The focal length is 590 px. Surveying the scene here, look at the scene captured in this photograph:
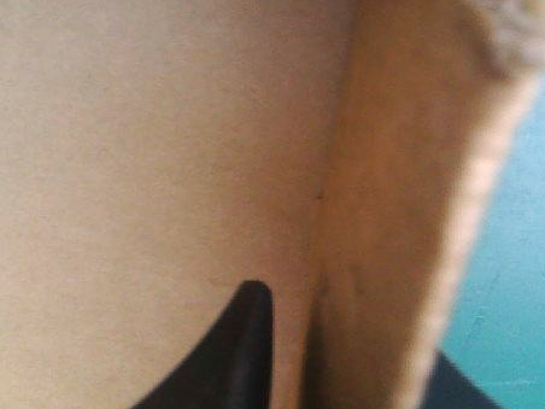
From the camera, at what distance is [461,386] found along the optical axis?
82 millimetres

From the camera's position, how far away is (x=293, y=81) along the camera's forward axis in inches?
5.99

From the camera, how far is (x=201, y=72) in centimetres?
15.4

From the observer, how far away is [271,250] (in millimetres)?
167

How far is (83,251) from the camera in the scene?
0.563 ft

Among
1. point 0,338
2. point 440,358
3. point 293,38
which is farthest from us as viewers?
point 0,338

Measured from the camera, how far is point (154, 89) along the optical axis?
0.16 meters

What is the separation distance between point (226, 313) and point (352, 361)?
23mm

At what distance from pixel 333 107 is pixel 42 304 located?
0.329 ft

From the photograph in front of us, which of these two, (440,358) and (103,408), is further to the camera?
(103,408)

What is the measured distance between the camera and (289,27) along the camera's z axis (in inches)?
5.82

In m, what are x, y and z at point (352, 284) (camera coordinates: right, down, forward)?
(0.014, 0.014, 0.108)

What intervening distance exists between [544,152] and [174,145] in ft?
0.32

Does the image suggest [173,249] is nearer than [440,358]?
No

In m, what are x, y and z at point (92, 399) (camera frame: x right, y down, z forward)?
(-0.053, 0.058, 0.185)

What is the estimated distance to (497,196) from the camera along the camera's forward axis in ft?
0.52

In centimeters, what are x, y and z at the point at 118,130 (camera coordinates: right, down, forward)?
(-4.1, -2.0, 16.0)

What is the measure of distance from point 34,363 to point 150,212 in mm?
59

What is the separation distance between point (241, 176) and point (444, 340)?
0.08m

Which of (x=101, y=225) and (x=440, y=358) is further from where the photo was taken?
(x=101, y=225)

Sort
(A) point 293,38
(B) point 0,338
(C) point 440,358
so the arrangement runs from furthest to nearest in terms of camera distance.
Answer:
1. (B) point 0,338
2. (A) point 293,38
3. (C) point 440,358

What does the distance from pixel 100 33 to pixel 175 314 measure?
0.08 metres

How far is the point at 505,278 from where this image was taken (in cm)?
16.6
